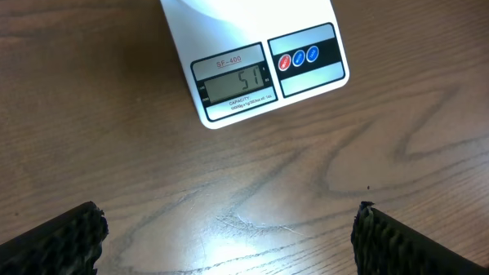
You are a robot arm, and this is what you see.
- how far away is the scale at (256, 34) from the camera in this shot
Measure in centimeters.
- 23.7 cm
- In this wrist-cam shot, is the scale at (256, 34) right of the fingers? Reply YES or NO.
- YES
- Sideways, where's the display at (242, 82) compared to the fingertips (centimeters)?
- 1.0 cm right
- How much further along its pointing direction must the tool tip go to reach the level of the display at (242, 82) (centimeters)?
- 16.2 cm
